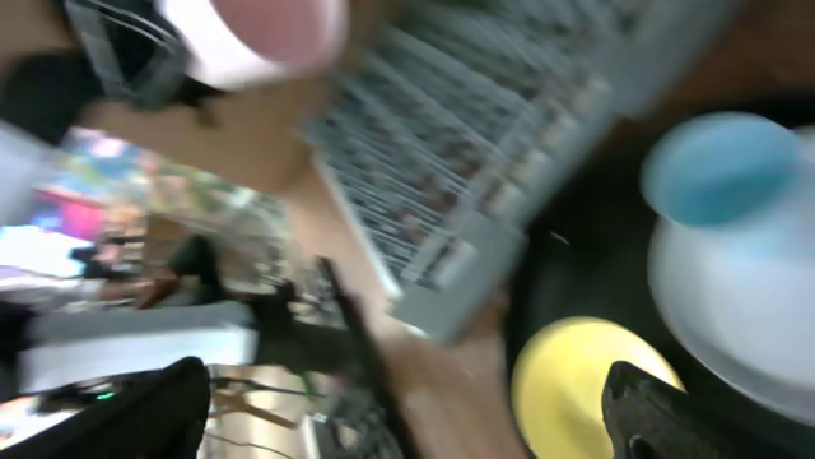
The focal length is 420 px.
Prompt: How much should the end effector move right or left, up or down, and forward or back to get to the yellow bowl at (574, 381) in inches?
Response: Go 5.7 inches to the right, 7.6 inches down and 7.7 inches forward.

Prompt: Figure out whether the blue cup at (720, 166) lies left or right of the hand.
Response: Right, as far as I can tell.

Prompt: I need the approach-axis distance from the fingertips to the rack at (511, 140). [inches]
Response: Approximately 11.8 inches.

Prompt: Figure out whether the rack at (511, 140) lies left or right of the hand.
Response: Right!

